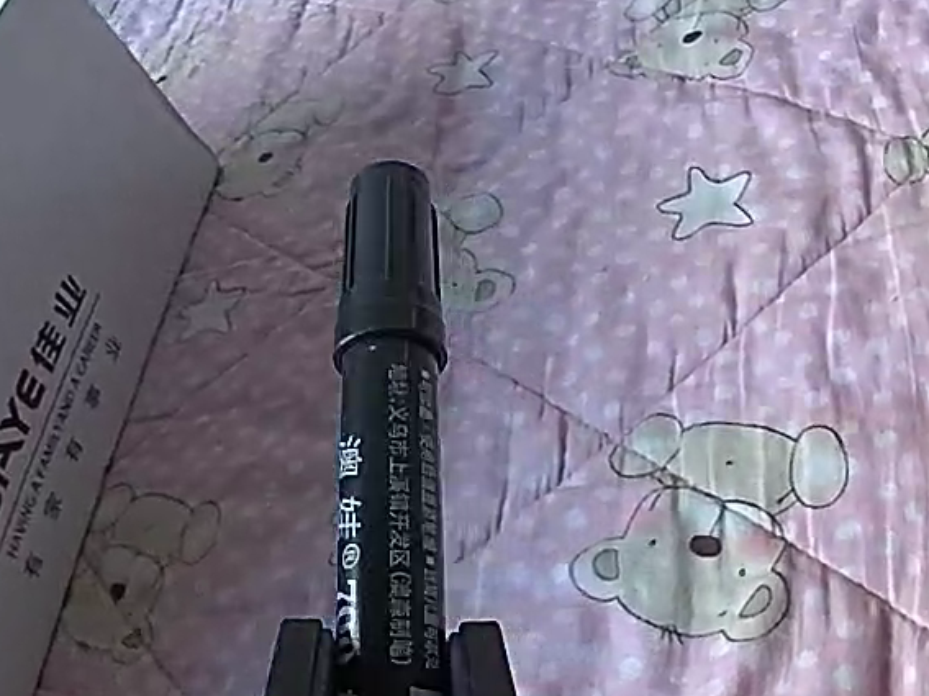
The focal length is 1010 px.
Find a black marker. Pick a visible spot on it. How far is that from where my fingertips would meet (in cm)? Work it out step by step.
Where the fingertips would meet: at (393, 667), depth ≈ 12.9 cm
Black marker: at (380, 559), depth ≈ 12.2 cm
Ahead = object depth - fingertip depth = 12.2 - 12.9 = -0.7 cm
Right of the fingertips ≈ -0.2 cm
Down from the fingertips ≈ -1.6 cm
Straight-line distance = √(ahead² + right² + down²) = √((-0.7)² + (-0.2)² + (-1.6)²) = 1.8 cm
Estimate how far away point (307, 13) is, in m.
0.461
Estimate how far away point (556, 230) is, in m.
0.299
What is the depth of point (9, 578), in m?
0.287
